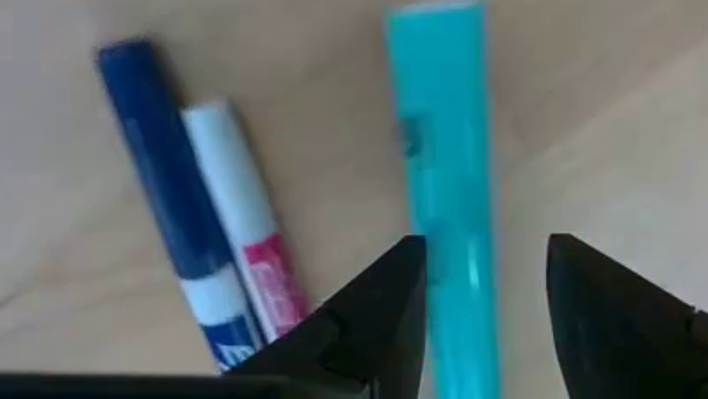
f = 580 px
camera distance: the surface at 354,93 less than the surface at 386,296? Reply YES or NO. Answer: NO
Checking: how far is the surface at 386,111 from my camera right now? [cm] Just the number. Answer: 12
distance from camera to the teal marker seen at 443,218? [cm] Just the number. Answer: 12
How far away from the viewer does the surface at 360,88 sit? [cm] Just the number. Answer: 12
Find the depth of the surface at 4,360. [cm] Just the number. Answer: 13
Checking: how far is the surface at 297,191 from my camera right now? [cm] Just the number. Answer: 12
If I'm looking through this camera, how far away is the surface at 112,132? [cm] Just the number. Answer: 12
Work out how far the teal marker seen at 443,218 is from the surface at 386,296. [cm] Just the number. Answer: 4
